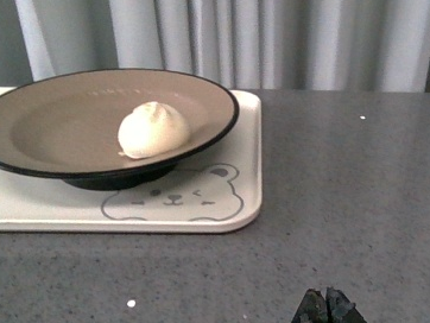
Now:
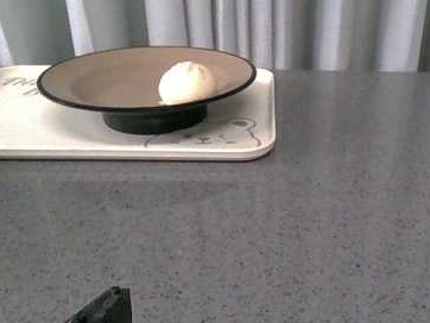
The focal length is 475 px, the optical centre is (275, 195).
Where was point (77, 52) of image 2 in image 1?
[34, 70]
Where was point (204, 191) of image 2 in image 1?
[171, 284]
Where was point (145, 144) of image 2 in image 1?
[102, 206]
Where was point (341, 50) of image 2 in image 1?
[339, 66]
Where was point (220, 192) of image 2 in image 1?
[190, 287]
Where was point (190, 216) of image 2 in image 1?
out of view
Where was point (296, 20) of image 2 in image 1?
[287, 33]
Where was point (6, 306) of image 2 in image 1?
out of view
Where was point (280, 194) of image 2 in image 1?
[267, 288]
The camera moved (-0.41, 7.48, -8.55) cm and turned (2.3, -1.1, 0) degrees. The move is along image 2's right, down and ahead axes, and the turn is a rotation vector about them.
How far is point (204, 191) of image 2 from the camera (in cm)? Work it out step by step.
Match in image 1: (171, 284)
Lens distortion: small
Corrected for the turn = (171, 284) rotated by (-2.3, 1.1, 0) degrees = (180, 303)
Shift in y = 303 - 191 = 112 px
Pixels from centre = 303 - 195 = 108 px
Depth = (focal length × move down - pixels from centre × move ahead) / shift = (475 × 7.48 - 108 × (-8.55)) / 112 = (3553 - (-923.4)) / 112 = 4476.4 / 112 = 40.0 cm
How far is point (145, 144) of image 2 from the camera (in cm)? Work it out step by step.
Match in image 1: (102, 206)
Lens distortion: small
Corrected for the turn = (102, 206) rotated by (-2.3, 1.1, 0) degrees = (112, 225)
Shift in y = 225 - 144 = 81 px
Pixels from centre = 225 - 195 = 30 px
Depth = (focal length × move down - pixels from centre × move ahead) / shift = (475 × 7.48 - 30 × (-8.55)) / 81 = (3553 - (-256.5)) / 81 = 3809.5 / 81 = 47.0 cm
